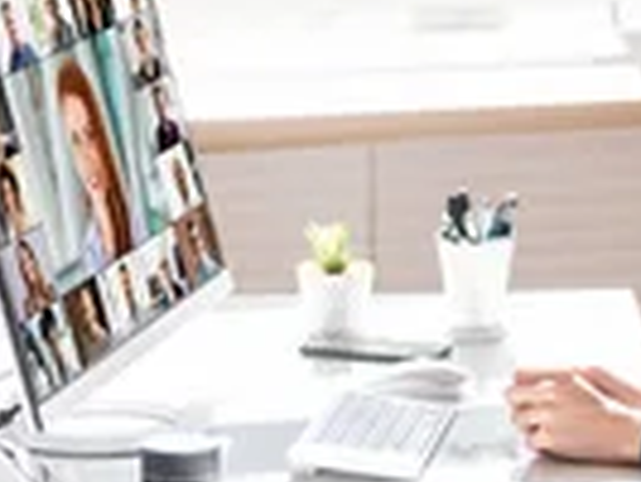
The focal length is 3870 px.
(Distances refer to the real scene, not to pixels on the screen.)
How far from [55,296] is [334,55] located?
0.86m

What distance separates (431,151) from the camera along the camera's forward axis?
2.85m

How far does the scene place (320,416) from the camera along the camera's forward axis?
2463 mm

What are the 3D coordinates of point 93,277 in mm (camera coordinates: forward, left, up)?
(2342, 135, -22)

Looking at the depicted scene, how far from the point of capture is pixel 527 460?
2380 mm

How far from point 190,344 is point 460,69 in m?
0.45

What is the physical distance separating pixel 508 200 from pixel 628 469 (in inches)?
20.5

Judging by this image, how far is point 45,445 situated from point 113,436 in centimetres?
5

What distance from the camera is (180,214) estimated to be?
8.36 ft

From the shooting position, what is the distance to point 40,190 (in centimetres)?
227

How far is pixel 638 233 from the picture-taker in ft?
9.57

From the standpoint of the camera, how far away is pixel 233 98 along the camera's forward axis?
2916mm

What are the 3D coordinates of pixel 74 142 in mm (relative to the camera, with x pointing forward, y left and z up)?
(2336, 145, 59)

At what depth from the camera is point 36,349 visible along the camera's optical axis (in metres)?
2.22

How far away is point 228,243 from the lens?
9.03 feet

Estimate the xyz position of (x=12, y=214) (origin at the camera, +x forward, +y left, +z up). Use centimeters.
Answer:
(222, 17, 1)

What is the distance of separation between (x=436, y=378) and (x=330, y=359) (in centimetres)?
12

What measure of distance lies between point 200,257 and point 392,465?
0.28 metres
